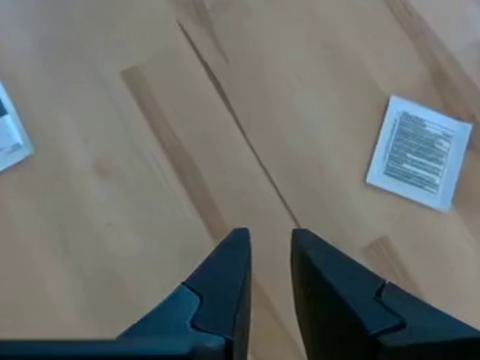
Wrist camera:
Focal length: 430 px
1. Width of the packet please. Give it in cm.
5.2 cm
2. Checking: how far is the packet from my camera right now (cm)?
24.8 cm
